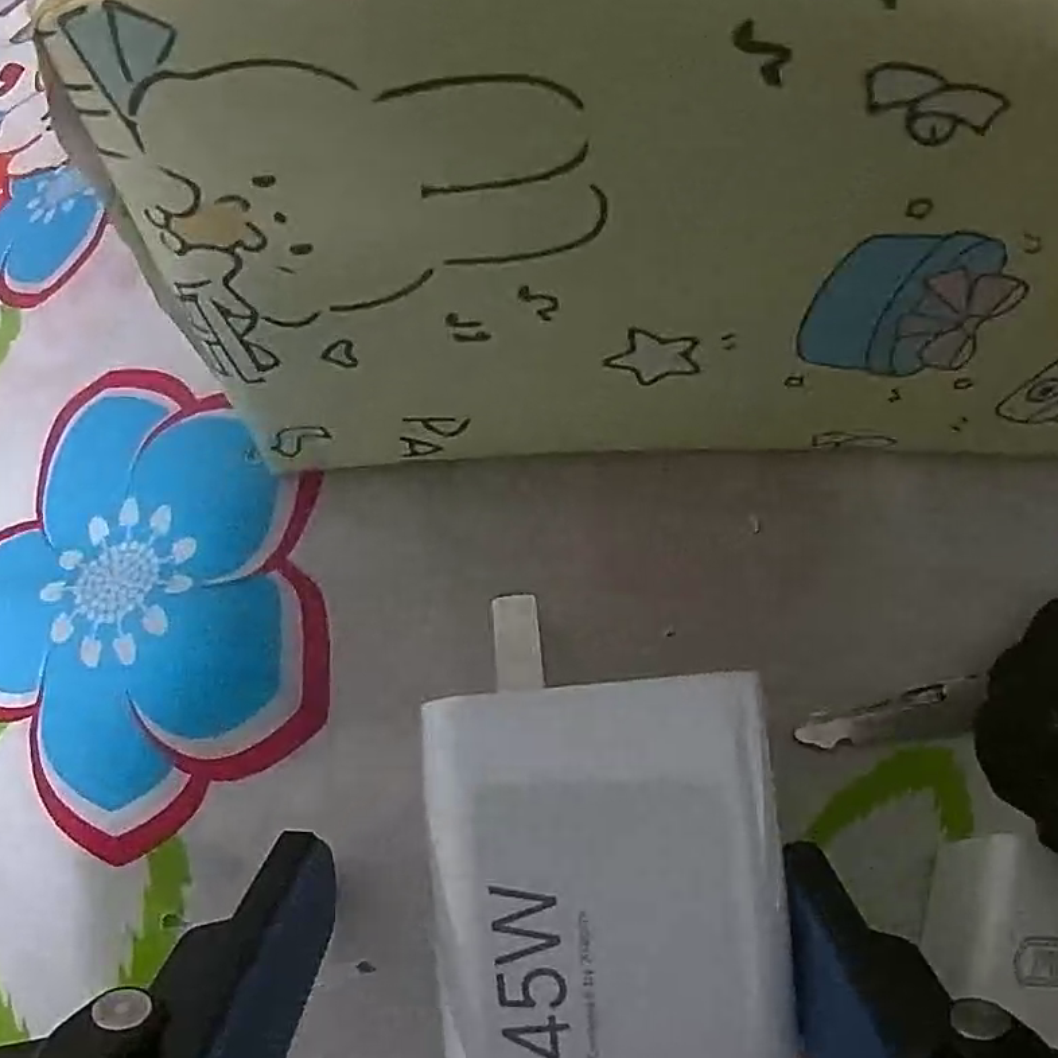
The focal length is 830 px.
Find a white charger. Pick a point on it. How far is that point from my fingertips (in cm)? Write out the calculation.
Where the fingertips would meet: pixel (536, 849), depth ~ 13.1 cm
White charger: pixel (607, 863), depth ~ 9.8 cm
Forward = object depth - fingertip depth = 9.8 - 13.1 = -3.3 cm
Right of the fingertips ~ 0.9 cm
Down from the fingertips ~ -0.7 cm
Straight-line distance = sqrt(forward**2 + right**2 + down**2) = sqrt((-3.3)**2 + 0.9**2 + (-0.7)**2) = 3.5 cm
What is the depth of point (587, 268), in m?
0.088
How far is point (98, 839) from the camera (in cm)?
12.5
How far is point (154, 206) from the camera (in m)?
0.074
